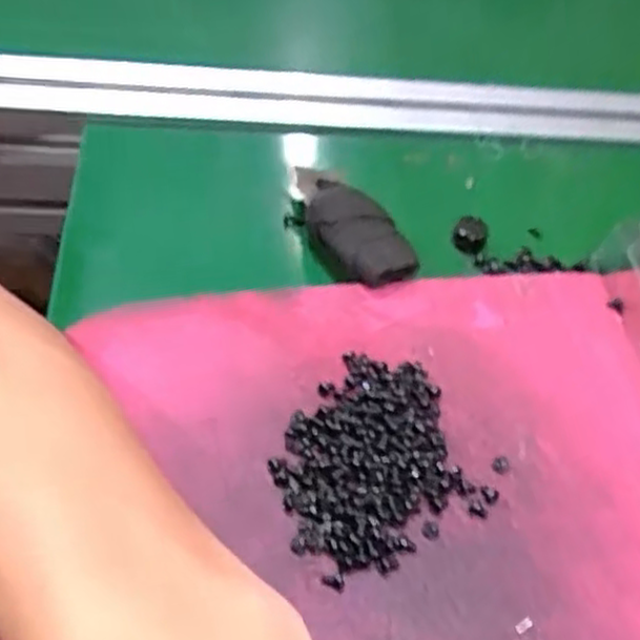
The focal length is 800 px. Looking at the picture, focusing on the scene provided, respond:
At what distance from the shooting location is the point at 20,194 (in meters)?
0.41

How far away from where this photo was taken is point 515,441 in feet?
0.88

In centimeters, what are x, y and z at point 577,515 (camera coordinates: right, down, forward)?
(8.3, 6.3, 25.5)

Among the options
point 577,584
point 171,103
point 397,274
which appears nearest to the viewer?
point 577,584

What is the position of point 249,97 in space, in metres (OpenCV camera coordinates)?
(-0.035, -0.109, 0.397)

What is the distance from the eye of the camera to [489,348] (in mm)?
295

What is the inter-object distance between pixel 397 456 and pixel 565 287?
115 millimetres

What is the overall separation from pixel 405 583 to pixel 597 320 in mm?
137

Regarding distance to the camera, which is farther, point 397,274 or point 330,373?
point 397,274

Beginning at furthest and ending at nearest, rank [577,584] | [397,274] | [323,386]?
[397,274] → [323,386] → [577,584]

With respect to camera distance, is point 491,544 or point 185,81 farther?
point 185,81

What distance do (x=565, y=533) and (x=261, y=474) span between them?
99 mm

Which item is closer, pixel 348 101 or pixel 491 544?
pixel 491 544

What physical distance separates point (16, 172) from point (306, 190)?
15.8 cm

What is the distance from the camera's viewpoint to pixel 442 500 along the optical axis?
0.829 feet

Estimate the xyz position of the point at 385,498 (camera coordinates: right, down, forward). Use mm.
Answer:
(20, 55, 246)

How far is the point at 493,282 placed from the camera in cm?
31.4

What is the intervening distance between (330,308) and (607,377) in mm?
106

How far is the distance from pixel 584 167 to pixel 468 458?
0.571ft

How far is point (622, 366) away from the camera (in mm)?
298

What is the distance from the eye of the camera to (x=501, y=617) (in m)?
0.23

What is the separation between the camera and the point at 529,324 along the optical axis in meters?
0.30

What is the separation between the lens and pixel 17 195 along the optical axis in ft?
1.35
